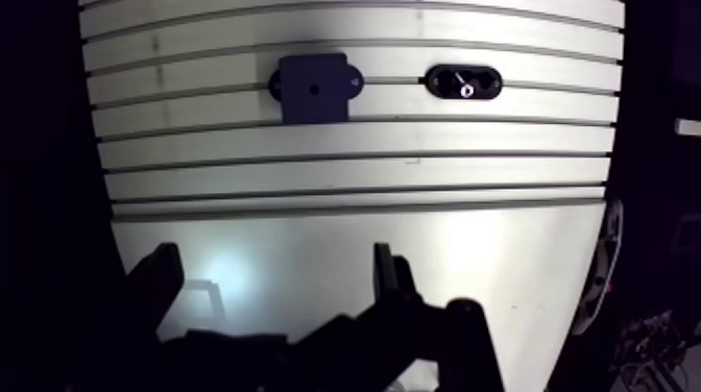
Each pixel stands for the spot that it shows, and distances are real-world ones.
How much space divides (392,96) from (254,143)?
0.192 m

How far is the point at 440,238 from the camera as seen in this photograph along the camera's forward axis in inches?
22.64

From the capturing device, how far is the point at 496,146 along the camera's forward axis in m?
0.530

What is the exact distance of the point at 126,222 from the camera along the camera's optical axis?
1.794 feet

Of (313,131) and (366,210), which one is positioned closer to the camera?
(313,131)

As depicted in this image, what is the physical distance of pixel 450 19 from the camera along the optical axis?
458 mm

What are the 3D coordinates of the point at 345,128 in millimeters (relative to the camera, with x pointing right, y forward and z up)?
(-1, 516, 102)

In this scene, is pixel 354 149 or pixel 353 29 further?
pixel 354 149

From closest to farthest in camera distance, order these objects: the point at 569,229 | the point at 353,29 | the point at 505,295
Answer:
the point at 353,29 → the point at 569,229 → the point at 505,295

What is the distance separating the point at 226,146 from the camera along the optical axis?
519mm

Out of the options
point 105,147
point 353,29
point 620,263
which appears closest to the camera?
point 353,29

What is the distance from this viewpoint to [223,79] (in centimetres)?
48.2

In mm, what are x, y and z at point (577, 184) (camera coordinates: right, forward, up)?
(367, 560, 36)

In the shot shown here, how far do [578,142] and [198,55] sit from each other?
1.830ft

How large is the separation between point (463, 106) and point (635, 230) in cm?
188.2

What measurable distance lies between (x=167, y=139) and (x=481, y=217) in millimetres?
462

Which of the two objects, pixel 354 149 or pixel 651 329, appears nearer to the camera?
pixel 354 149

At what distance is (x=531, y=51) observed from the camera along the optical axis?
1.573 feet

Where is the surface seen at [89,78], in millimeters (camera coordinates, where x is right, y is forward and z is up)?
(-369, 466, 184)

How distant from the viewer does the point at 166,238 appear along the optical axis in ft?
1.831

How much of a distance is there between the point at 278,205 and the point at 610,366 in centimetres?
253.2

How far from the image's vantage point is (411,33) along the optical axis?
466 millimetres

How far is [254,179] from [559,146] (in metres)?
0.448
